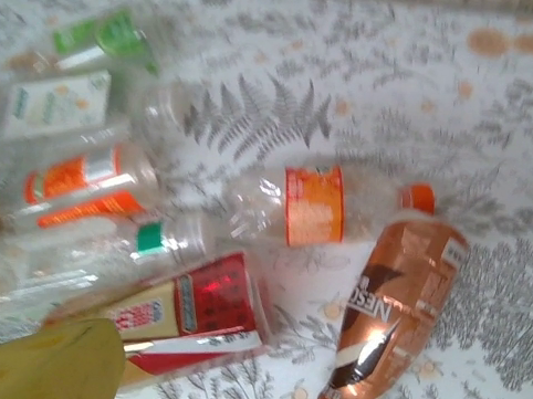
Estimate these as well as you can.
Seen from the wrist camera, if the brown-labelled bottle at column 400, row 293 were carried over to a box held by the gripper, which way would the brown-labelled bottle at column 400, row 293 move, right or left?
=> left
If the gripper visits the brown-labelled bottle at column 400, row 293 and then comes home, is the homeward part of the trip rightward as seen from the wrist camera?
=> no
